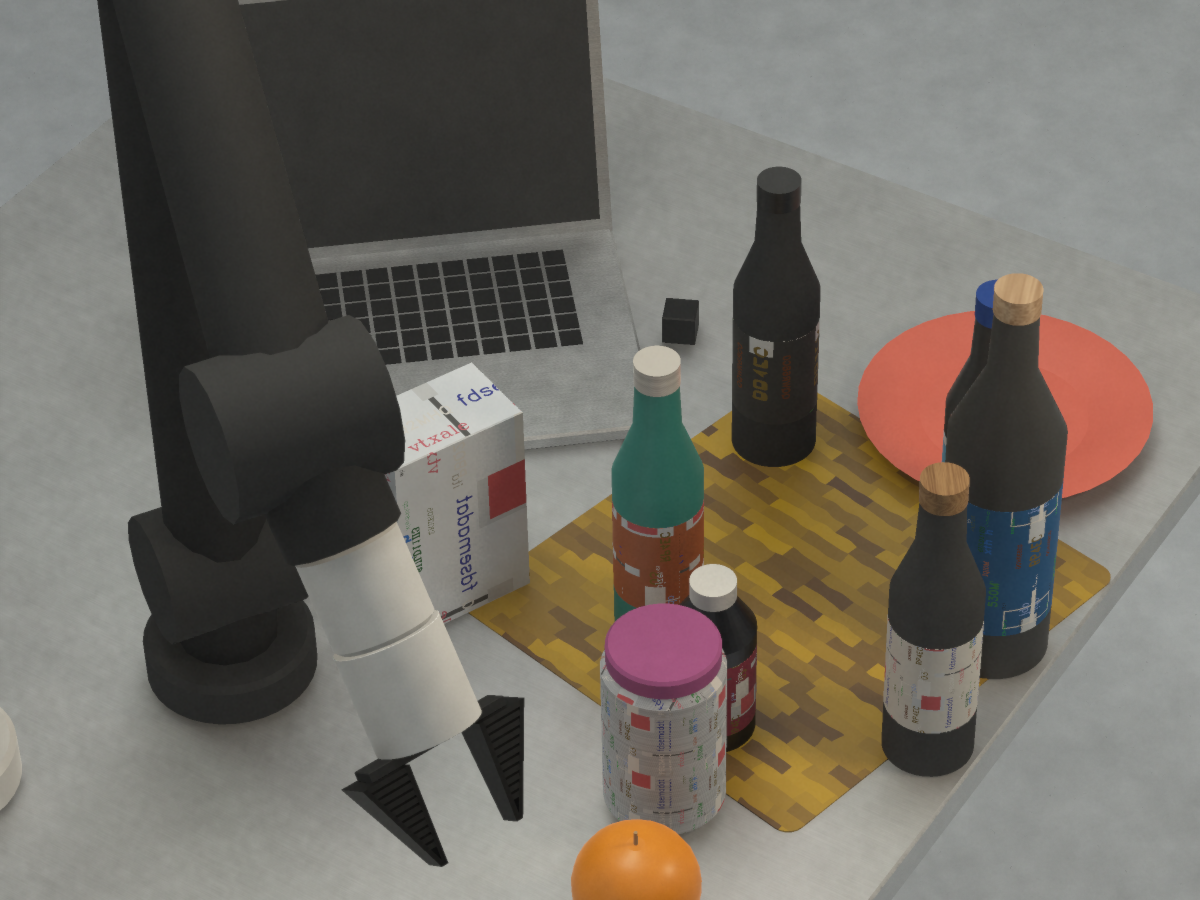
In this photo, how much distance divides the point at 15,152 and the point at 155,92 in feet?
7.122

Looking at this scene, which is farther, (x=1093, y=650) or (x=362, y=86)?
(x=1093, y=650)

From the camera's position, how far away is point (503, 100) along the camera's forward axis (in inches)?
103.78

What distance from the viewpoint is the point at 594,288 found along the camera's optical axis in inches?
103.70

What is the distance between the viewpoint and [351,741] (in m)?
2.309

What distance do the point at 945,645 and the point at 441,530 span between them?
352mm

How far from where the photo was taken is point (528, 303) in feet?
8.598

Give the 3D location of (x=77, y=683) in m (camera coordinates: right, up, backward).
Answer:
(-0.347, -0.155, -2.352)

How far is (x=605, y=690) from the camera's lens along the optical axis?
2.180 metres

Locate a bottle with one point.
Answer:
(776, 332)

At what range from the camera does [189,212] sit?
187.4cm

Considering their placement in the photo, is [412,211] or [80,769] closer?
[80,769]

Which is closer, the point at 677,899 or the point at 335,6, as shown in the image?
the point at 677,899

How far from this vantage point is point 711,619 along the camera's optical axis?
2230mm

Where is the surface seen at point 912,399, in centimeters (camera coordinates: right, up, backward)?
(22.4, 3.6, -254.1)

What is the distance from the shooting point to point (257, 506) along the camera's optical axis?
1.842 metres

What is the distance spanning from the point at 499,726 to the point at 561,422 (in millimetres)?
630

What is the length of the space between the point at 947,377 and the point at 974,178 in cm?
141.9
